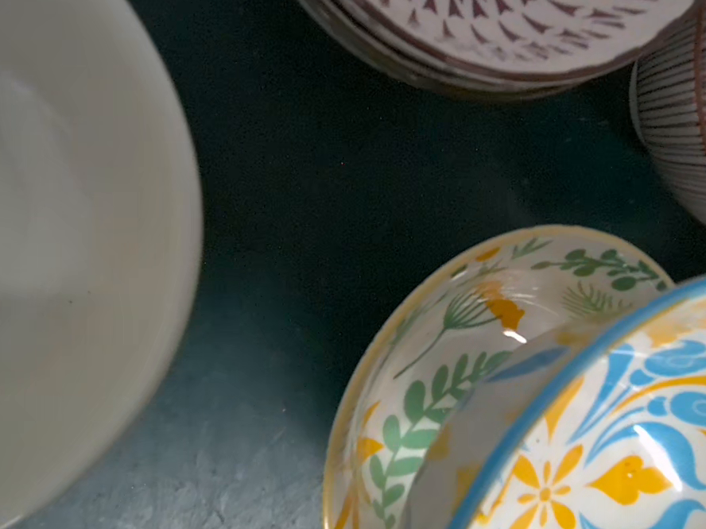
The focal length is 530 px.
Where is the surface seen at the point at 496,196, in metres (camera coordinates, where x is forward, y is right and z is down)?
(0.183, 0.051, -0.022)

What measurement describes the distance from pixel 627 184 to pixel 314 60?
0.124m

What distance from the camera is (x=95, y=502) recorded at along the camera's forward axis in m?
0.160

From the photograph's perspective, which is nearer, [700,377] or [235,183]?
[700,377]

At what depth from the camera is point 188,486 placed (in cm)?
16.6

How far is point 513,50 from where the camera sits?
0.126 meters

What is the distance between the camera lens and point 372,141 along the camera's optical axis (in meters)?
0.171

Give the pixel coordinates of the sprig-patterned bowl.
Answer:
(422, 373)

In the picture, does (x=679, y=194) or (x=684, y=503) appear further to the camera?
(x=679, y=194)

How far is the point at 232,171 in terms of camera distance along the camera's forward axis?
16.2 cm

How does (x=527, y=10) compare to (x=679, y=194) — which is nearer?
(x=527, y=10)

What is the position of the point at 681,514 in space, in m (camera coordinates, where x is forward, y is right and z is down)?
(0.128, 0.087, 0.062)

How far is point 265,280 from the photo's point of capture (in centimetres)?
16.7

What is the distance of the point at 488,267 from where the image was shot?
0.141 meters

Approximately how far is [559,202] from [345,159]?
0.081 meters

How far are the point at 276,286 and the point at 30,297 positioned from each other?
0.062m

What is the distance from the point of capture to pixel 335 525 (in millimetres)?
127

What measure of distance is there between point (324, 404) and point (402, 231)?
0.194 feet
